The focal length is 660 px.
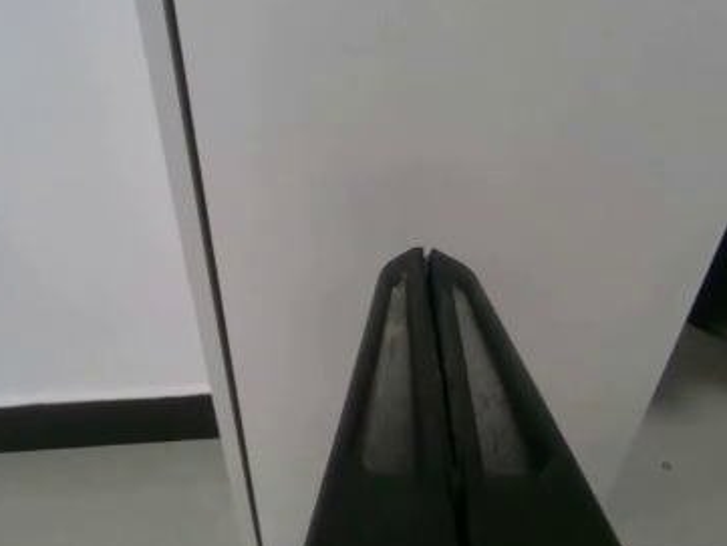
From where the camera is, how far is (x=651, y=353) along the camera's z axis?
38.6 centimetres

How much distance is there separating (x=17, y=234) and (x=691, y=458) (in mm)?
681

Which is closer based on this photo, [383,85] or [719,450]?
[383,85]

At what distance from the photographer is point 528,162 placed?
301 millimetres

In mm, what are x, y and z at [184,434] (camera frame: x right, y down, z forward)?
(-217, 196, 792)

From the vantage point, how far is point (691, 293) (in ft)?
1.186

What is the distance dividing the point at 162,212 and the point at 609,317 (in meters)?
0.421

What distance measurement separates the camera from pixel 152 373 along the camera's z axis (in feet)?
2.445

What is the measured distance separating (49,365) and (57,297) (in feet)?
0.326

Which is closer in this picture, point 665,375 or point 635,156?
point 635,156

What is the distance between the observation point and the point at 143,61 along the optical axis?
1.768 feet

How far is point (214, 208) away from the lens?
29.2 centimetres

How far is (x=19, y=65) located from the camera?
0.530 m

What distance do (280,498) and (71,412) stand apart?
42.7 centimetres

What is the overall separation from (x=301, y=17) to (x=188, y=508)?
624 mm

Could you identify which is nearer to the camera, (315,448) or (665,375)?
(315,448)

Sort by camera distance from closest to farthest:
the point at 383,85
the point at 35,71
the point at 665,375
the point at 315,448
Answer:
the point at 383,85 → the point at 315,448 → the point at 35,71 → the point at 665,375

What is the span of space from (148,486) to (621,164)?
25.46 inches

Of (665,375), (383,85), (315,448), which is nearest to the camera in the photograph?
(383,85)

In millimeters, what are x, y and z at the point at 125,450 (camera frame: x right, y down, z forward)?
(-285, 213, 783)

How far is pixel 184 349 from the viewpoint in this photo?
72.7cm

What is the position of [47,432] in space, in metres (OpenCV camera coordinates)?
(-0.370, 0.187, 0.764)

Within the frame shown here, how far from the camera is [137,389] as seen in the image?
75.4cm
